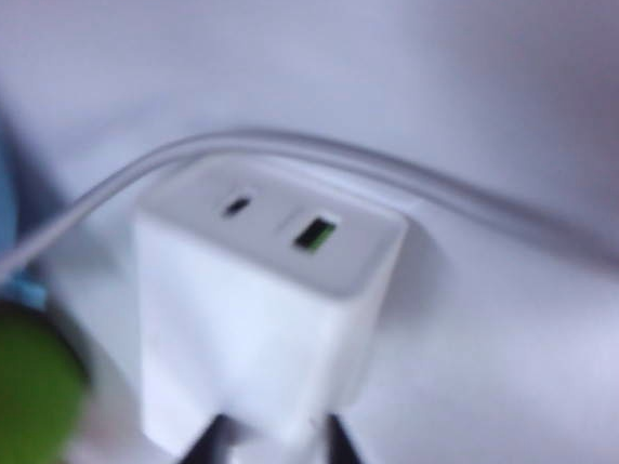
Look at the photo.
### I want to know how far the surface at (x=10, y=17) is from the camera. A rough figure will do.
About 97 millimeters

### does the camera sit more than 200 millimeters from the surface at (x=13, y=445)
Nope

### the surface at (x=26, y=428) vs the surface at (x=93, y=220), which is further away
The surface at (x=26, y=428)

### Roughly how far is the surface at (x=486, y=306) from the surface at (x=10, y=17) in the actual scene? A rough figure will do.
About 106 millimeters

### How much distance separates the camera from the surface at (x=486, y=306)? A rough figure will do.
About 87 millimeters

